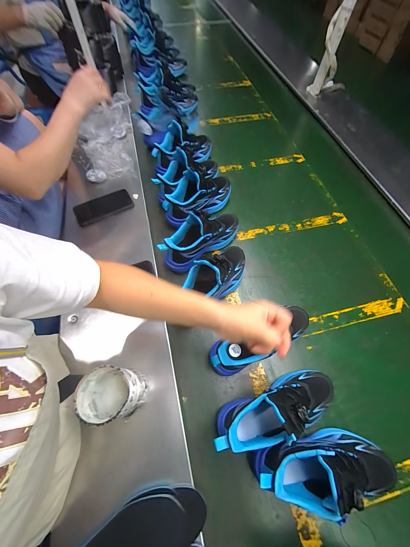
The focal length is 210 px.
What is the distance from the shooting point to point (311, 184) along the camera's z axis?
0.741 m

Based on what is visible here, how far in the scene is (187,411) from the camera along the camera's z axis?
44.2 centimetres

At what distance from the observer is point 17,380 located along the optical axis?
19.6 centimetres

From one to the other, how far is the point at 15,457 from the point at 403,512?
0.611 meters

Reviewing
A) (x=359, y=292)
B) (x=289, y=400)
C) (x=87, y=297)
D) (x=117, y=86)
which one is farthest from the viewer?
(x=117, y=86)

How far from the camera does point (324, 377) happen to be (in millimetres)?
427

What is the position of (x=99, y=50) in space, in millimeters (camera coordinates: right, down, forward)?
(-424, -895, 859)

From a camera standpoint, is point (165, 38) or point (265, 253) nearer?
point (265, 253)

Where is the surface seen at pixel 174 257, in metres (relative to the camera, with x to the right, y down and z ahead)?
(-0.077, -0.040, 0.544)

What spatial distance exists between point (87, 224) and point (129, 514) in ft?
2.058

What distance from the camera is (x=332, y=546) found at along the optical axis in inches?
14.61

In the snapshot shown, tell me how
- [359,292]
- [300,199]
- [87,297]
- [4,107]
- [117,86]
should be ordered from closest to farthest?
[87,297], [4,107], [359,292], [300,199], [117,86]

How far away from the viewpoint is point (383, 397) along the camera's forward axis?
1.493 ft

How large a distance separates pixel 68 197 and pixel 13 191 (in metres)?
0.220

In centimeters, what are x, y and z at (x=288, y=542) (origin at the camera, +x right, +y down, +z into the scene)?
(14.1, 45.5, 36.2)

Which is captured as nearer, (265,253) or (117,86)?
(265,253)

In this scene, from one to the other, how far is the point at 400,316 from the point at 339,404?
0.932 feet

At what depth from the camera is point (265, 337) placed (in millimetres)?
278

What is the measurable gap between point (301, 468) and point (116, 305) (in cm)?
44.3

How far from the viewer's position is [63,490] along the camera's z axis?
0.333m

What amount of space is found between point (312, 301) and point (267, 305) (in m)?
0.321

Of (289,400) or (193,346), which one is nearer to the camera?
(289,400)

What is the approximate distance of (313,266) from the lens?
1.953ft
